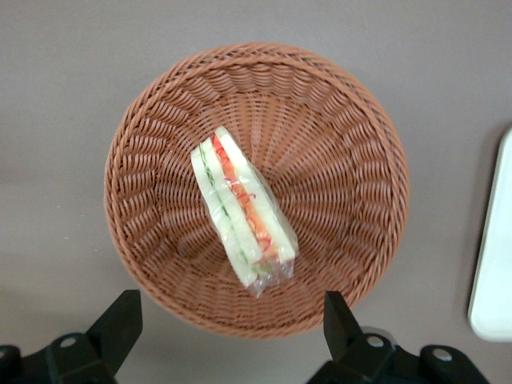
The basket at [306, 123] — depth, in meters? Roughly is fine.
Depth: 0.32 m.
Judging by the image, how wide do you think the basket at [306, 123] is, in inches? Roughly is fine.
I'd say 11 in.
